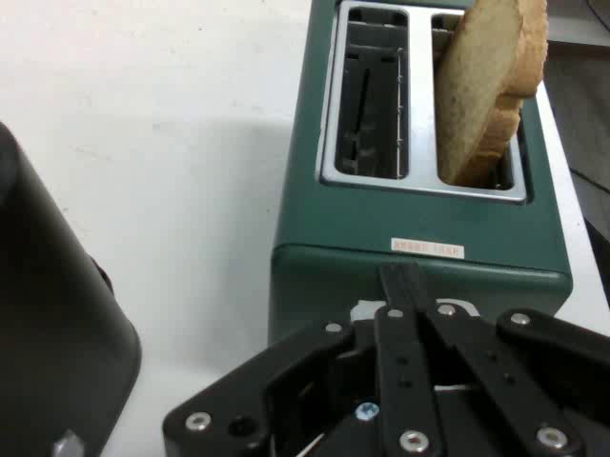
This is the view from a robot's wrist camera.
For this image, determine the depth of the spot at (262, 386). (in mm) 121
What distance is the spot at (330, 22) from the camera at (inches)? 13.4
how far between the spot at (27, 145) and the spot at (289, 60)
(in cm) 24.9
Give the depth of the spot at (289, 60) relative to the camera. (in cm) 56.5
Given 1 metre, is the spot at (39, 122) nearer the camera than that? yes
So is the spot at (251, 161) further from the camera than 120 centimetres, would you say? no
